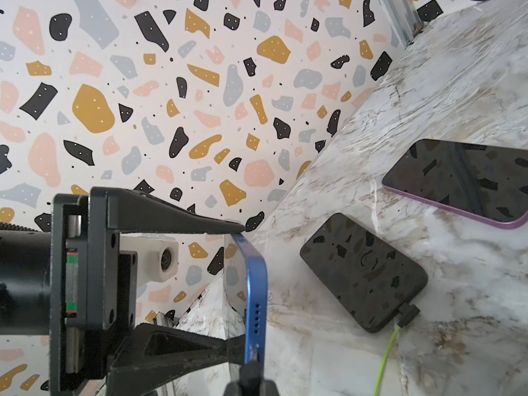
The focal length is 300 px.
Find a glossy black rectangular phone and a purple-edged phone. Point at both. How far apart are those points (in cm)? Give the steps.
Glossy black rectangular phone: at (374, 279), depth ≈ 28.2 cm
Purple-edged phone: at (490, 183), depth ≈ 26.1 cm
Gap across the image ≈ 12.4 cm
Depth gap = 28.2 - 26.1 = 2.1 cm
Total distance = sqrt(gap across the image^2 + depth gap^2) = sqrt(12.4^2 + 2.1^2) = 12.6 cm
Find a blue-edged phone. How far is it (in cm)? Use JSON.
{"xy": [250, 298], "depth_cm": 10.8}
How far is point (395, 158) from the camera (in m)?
0.380
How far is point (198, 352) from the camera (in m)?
0.186
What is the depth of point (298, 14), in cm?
53.9
